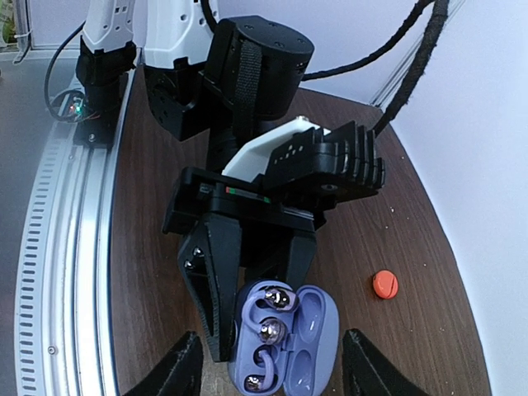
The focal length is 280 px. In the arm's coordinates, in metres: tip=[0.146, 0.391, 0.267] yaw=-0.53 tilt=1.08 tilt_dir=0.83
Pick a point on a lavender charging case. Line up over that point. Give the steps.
Lavender charging case: pixel (305, 356)
Where the gripper would land: (246, 352)
Offset right in the image ≈ 0.027 m
Offset up in the image ≈ -0.003 m
Image right, in the arm's axes = (cos(yaw), sin(yaw)) = (cos(-0.53), sin(-0.53)) = (0.863, -0.506)
Image up, in the arm's axes = (-sin(yaw), cos(yaw)) = (0.506, 0.863)
Move = offset right * image right + offset up * image up = 0.027 * (0.863, -0.506) + (-0.003) * (0.506, 0.863) = (0.022, -0.016) m
New position = tip + move = (0.146, 0.391) + (0.022, -0.016) = (0.168, 0.375) m
Distance to move = sqrt(0.022^2 + (-0.016)^2) = 0.027 m
Lined up to begin with (within 0.02 m)? 0.027 >= 0.02, so no
